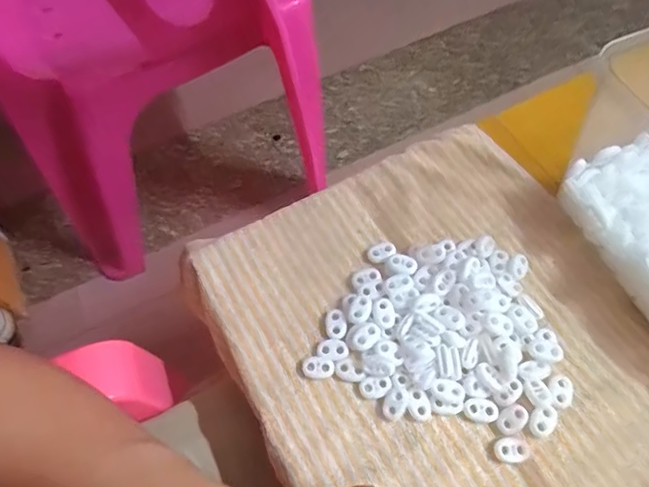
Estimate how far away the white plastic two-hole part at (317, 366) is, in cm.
34.5
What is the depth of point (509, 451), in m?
0.312
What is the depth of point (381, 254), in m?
0.382
